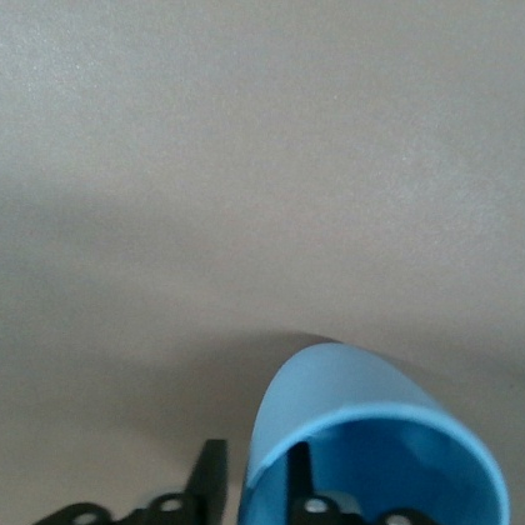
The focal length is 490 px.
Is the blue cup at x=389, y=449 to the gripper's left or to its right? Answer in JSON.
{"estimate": "right"}
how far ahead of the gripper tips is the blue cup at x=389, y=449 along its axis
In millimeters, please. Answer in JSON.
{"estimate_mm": 53}
